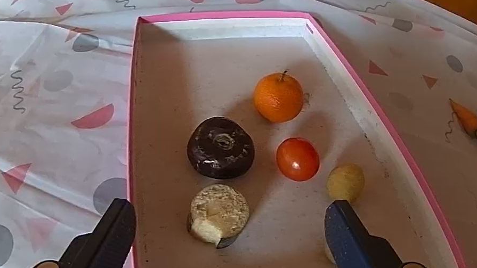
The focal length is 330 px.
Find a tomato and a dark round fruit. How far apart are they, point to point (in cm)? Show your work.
Tomato: at (297, 159), depth ≈ 21.0 cm
Dark round fruit: at (220, 147), depth ≈ 21.0 cm
Gap across the image ≈ 5.1 cm
Depth gap = 21.0 - 21.0 = 0.0 cm
Distance = sqrt(gap across the image^2 + depth gap^2) = sqrt(5.1^2 + 0.0^2) = 5.1 cm
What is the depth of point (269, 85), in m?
0.244
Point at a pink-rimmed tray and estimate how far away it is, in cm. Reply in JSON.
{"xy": [381, 113], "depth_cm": 23.9}
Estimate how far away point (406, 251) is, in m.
0.186
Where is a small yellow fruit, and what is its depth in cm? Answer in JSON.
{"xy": [345, 182], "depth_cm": 20.0}
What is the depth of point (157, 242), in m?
0.182
